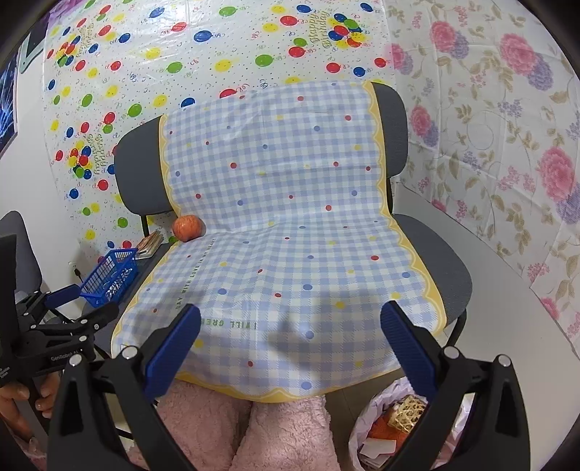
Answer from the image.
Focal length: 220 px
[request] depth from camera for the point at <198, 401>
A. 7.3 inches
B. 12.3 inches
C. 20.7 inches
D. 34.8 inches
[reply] B
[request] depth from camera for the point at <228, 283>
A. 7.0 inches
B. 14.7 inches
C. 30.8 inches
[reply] B
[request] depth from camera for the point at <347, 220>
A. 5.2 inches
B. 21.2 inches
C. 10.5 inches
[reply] B
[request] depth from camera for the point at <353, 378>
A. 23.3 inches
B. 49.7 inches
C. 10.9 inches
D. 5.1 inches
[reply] C
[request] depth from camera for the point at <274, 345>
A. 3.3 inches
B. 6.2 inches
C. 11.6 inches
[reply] C
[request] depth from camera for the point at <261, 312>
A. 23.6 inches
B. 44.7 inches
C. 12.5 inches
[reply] C
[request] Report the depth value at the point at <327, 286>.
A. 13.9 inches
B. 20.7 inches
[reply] A
